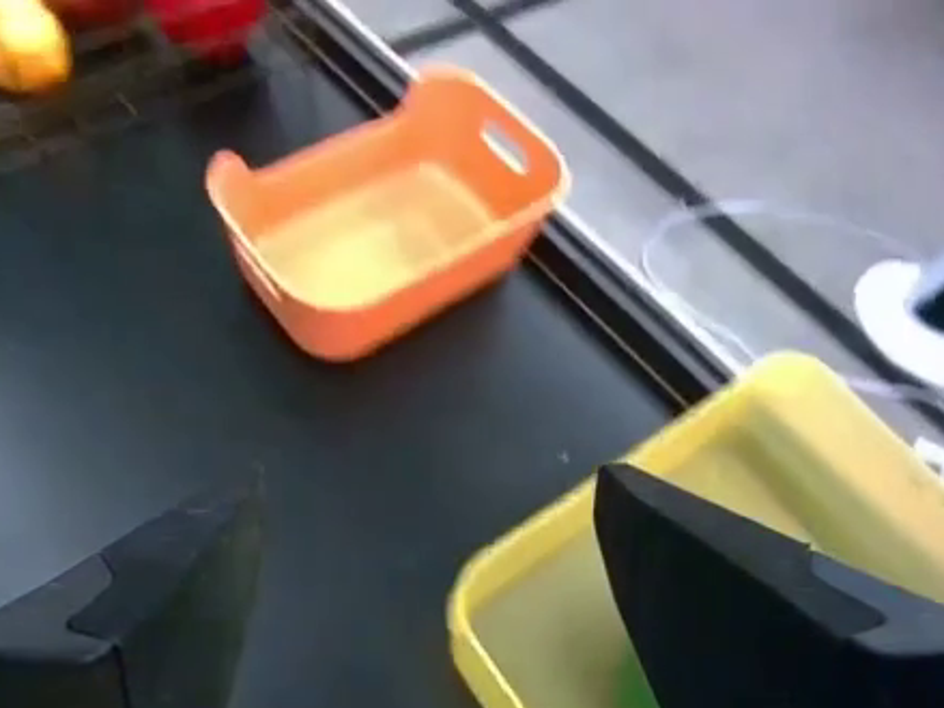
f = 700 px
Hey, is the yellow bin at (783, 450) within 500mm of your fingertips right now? Yes.
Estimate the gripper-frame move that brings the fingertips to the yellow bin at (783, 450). Right: 167mm, down: 81mm and forward: 183mm.
